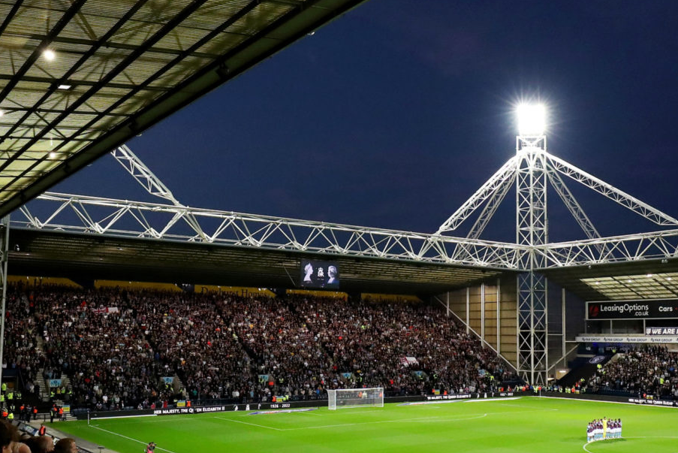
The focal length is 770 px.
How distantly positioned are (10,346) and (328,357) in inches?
835

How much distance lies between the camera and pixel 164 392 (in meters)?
48.4

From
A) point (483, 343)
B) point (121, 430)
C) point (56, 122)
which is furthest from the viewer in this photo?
point (483, 343)

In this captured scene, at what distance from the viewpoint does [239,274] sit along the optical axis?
59.6 metres

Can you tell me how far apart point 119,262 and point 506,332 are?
3164 cm

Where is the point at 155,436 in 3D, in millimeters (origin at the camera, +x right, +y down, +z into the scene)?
(-8186, 9591, 35881)

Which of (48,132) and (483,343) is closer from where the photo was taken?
(48,132)

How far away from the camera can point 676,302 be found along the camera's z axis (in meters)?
57.6

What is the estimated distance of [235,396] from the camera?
164 feet

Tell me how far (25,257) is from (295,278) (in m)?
17.7

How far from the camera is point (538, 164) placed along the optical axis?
67784 mm

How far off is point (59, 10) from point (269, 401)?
37.9 meters

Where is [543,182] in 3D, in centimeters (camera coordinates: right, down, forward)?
(1763, -372, 6438)

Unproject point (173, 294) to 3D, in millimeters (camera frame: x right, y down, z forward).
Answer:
(-12221, 5215, 59897)

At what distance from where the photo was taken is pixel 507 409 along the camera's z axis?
48284 mm

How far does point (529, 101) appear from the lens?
6727 centimetres

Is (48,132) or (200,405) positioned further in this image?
(200,405)

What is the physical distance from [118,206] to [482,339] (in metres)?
34.3

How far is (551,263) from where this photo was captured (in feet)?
203

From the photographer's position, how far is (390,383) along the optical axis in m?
57.4

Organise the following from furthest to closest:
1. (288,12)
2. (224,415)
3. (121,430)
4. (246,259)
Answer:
(246,259)
(224,415)
(121,430)
(288,12)

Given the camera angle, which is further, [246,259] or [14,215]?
[246,259]

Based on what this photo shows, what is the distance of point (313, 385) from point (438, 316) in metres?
18.3
